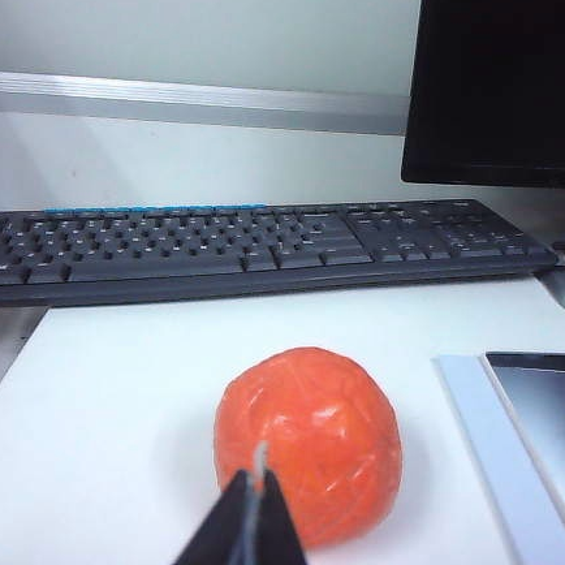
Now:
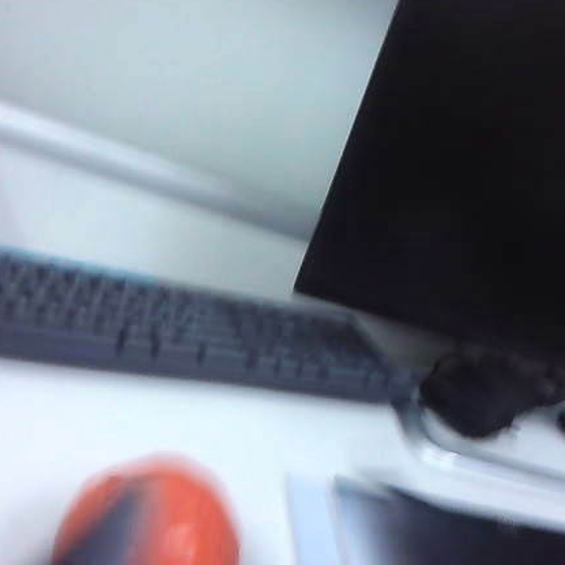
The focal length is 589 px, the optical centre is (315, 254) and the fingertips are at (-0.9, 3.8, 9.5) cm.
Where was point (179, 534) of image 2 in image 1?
[327, 413]
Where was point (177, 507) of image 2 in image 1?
[319, 389]
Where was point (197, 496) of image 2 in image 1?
[338, 378]
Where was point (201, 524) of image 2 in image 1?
[348, 403]
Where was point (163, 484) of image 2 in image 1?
[300, 373]
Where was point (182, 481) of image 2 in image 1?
[320, 367]
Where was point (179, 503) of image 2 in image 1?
[319, 385]
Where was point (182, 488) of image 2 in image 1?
[321, 373]
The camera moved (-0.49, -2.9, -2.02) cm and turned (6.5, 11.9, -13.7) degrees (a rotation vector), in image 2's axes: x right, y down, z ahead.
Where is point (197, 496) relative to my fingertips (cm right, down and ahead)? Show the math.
Match in image 1: (338, 378)
Lens distortion: small
With the camera's turn undone = (338, 378) rotated by (-6.5, -11.9, 13.7) degrees = (174, 440)
Shift in y = 440 - 496 = -56 px
Pixels from centre = 440 - 254 = 186 px
Depth = (focal length * move down - pixels from centre * move ahead) / shift = (589 * (-2.9) - 186 * (-2.02)) / (-56) = (-1708.1 - (-375.72)) / (-56) = -1332.38 / (-56) = 23.8 cm
Right of the camera = (x - centre x) * depth / focal length = (197 - 315) * 23.8 / 589 = -4.8 cm
Down from the camera = (y - centre y) * depth / focal length = (496 - 254) * 23.8 / 589 = 9.8 cm
Offset = (right, down, depth) - fingertips = (-4.8, 9.8, 23.8) - (-0.9, 3.8, 9.5) = (-3.9, 6.0, 14.3) cm
Between the fingers? no
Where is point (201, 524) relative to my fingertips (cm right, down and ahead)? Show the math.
Match in image 1: (348, 403)
Lens distortion: small
With the camera's turn undone = (348, 403) rotated by (-6.5, -11.9, 13.7) degrees = (178, 468)
Shift in y = 468 - 524 = -56 px
Pixels from centre = 468 - 254 = 214 px
Depth = (focal length * move down - pixels from centre * move ahead) / shift = (589 * (-2.9) - 214 * (-2.02)) / (-56) = (-1708.1 - (-432.28)) / (-56) = -1275.82 / (-56) = 22.8 cm
Right of the camera = (x - centre x) * depth / focal length = (201 - 315) * 22.8 / 589 = -4.4 cm
Down from the camera = (y - centre y) * depth / focal length = (524 - 254) * 22.8 / 589 = 10.5 cm
Offset = (right, down, depth) - fingertips = (-4.4, 10.5, 22.8) - (-0.9, 3.8, 9.5) = (-3.5, 6.7, 13.3) cm
Between the fingers? no
